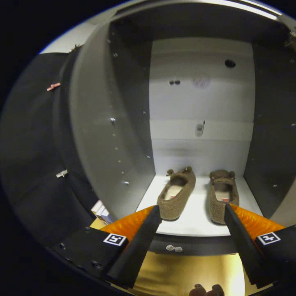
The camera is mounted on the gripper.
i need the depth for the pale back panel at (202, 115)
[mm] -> About 386 mm
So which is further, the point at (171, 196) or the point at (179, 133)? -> The point at (179, 133)
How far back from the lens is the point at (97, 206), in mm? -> About 485 mm
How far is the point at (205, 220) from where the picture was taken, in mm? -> About 265 mm
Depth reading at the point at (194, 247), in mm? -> About 329 mm
